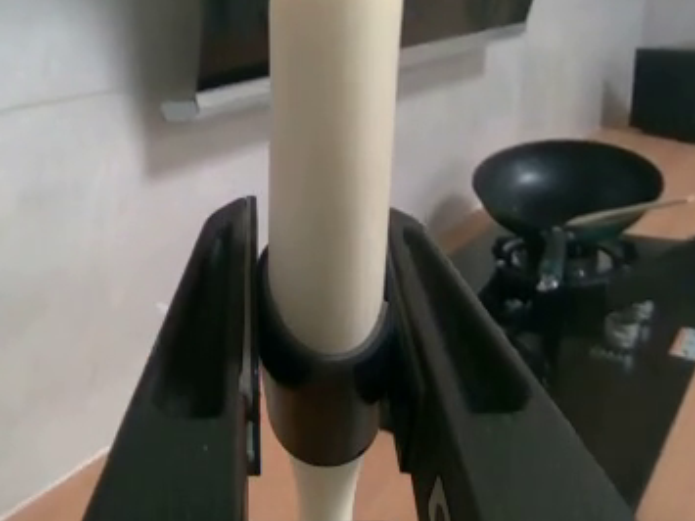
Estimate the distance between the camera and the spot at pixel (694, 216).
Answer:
Roughly 123.9 centimeters from the viewpoint.
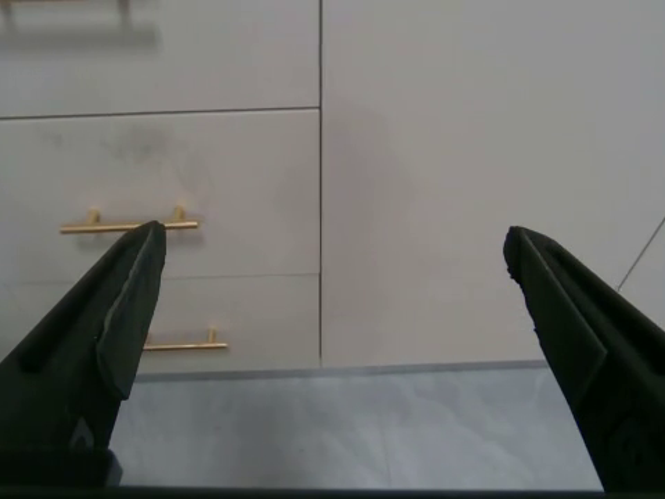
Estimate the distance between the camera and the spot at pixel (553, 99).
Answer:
Roughly 43.5 centimeters from the viewpoint.
